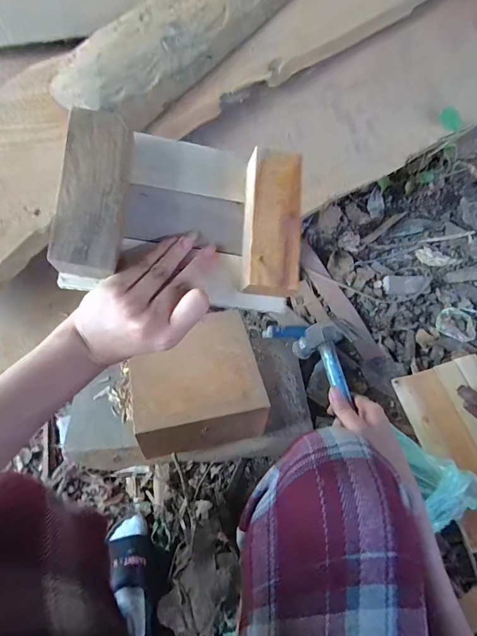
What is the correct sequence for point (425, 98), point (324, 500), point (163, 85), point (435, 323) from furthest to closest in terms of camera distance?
point (425, 98) > point (435, 323) > point (163, 85) > point (324, 500)

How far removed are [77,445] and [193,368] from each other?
0.251m

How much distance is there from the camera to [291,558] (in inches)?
10.57

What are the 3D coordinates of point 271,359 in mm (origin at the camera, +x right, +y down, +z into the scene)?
(72, 90, 773)

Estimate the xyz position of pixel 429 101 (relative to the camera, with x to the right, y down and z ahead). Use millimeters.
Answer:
(564, -638, 1044)

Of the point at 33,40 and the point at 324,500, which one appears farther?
the point at 33,40

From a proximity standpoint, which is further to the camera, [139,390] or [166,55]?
[166,55]

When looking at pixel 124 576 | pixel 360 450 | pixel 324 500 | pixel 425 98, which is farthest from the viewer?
pixel 425 98

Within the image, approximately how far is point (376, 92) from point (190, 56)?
0.535m

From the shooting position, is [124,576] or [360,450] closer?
[360,450]

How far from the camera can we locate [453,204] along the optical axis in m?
1.188

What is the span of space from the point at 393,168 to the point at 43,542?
1.077m

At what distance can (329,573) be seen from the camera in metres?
0.253

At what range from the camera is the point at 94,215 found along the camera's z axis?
10.35 inches

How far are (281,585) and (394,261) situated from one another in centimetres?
100.0

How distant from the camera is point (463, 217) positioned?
1.159 metres

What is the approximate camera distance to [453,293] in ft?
3.160

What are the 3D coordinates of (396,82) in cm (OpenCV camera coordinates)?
(45.9, -68.4, 102.6)

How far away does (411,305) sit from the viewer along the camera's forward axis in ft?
3.143

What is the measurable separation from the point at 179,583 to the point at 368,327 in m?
0.681

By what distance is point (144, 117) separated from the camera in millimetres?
820

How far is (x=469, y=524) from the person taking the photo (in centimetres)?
61.0

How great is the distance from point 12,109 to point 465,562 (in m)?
1.337
